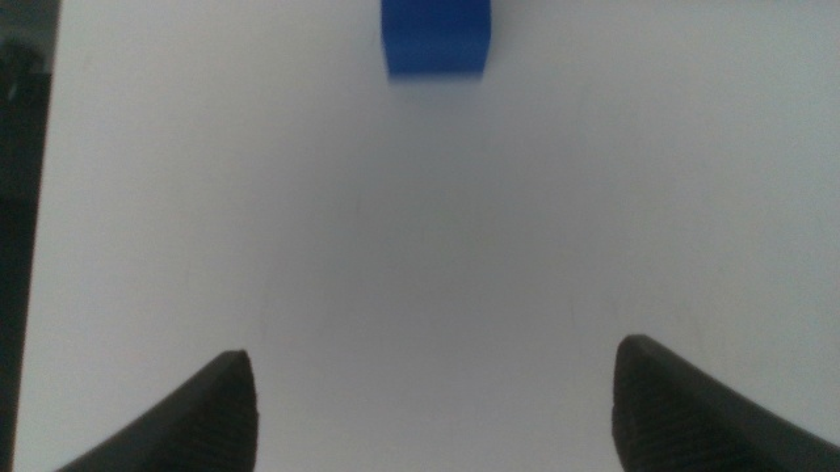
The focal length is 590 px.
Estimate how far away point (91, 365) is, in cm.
30.6
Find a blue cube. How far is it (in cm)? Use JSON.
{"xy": [436, 30], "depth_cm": 26.1}
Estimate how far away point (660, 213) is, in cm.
30.5
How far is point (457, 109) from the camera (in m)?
0.313
